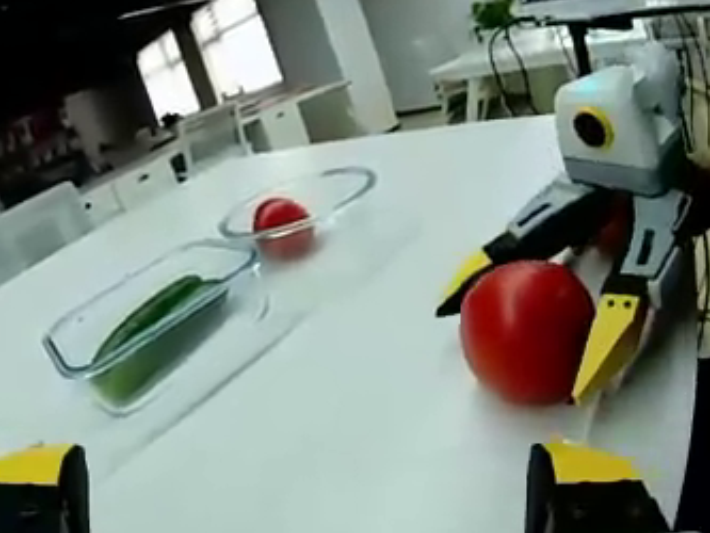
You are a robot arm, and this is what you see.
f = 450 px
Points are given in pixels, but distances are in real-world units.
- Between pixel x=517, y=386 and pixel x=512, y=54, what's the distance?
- 7.1 ft
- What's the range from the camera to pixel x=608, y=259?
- 1.0 ft
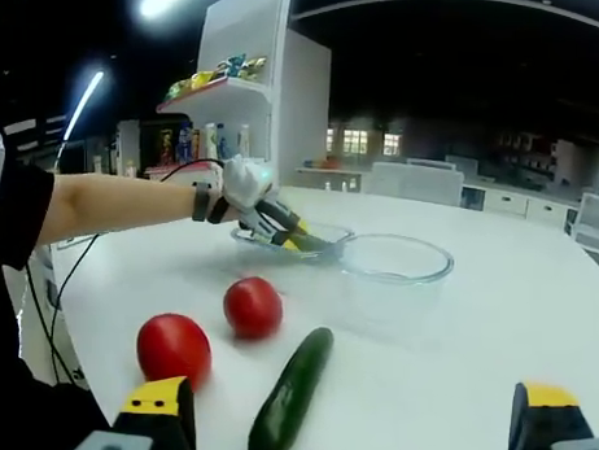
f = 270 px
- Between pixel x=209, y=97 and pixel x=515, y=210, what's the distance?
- 7.8 ft
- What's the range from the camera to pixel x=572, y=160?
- 7.6 ft
